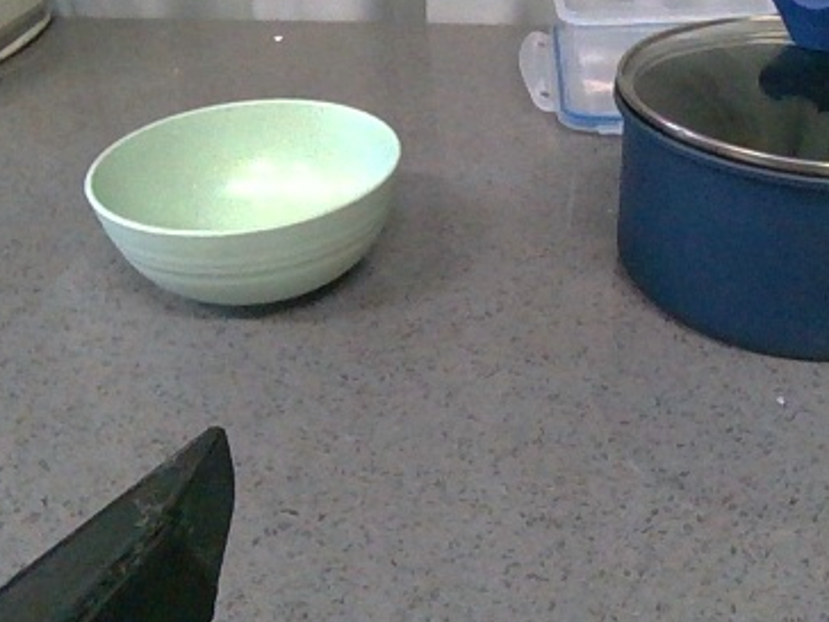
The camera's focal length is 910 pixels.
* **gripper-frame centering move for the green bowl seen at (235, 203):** 14 cm to the left / 13 cm down
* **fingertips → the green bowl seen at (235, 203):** 37 cm
